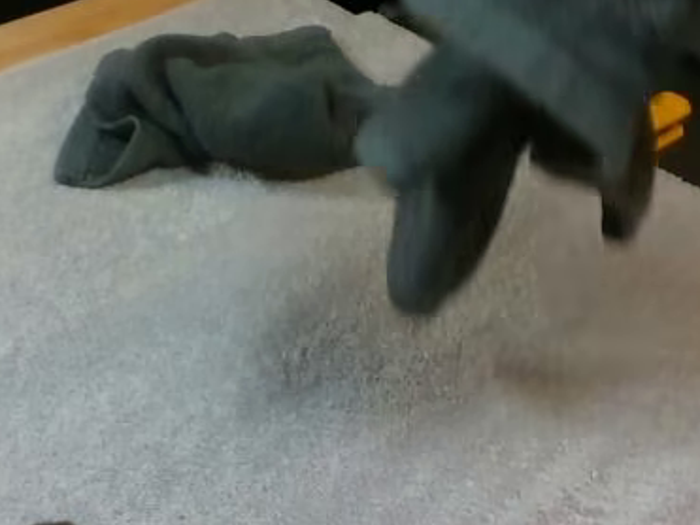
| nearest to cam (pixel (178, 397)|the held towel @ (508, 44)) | The held towel @ (508, 44). |
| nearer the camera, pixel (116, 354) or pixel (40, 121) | Pixel (116, 354). |
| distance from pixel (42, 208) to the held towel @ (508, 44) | 32.6 centimeters. |
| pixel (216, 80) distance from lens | 66.1 centimeters. |
